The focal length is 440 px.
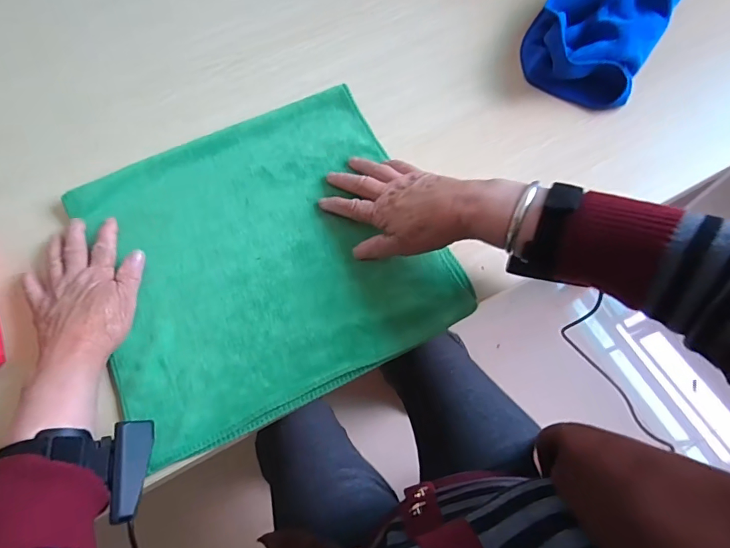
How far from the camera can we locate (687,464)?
0.20 metres

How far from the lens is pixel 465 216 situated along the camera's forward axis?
1.140ft

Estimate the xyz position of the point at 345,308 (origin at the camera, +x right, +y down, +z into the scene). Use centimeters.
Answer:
(-1.8, 3.3, 40.9)

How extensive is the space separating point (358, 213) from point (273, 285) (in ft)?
0.35

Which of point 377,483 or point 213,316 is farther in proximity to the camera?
point 377,483

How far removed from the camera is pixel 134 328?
0.41 metres

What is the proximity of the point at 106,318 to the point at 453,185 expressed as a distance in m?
0.32

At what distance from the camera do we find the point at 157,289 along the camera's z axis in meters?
0.42

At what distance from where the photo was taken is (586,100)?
0.50m

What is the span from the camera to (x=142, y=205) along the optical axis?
46.1 cm

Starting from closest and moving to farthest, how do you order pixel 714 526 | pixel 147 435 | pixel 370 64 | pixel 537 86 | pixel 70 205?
pixel 714 526 → pixel 147 435 → pixel 70 205 → pixel 537 86 → pixel 370 64

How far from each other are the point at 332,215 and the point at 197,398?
21.3 centimetres

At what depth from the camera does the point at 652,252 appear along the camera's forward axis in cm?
27.6

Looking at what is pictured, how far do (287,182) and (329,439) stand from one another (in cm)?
35.9

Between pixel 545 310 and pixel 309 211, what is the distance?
55.5 cm

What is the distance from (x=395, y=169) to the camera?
0.43 metres

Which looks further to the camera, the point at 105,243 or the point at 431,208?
the point at 105,243

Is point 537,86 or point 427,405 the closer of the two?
point 537,86

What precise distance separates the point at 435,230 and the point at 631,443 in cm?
20.5

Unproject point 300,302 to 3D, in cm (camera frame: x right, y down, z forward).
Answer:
(-6.1, 2.7, 41.3)

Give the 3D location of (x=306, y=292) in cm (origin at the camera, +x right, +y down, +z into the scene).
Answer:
(-5.5, 1.7, 41.8)

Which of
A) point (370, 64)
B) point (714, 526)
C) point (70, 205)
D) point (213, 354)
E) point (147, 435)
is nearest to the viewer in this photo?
point (714, 526)

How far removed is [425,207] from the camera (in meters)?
0.37
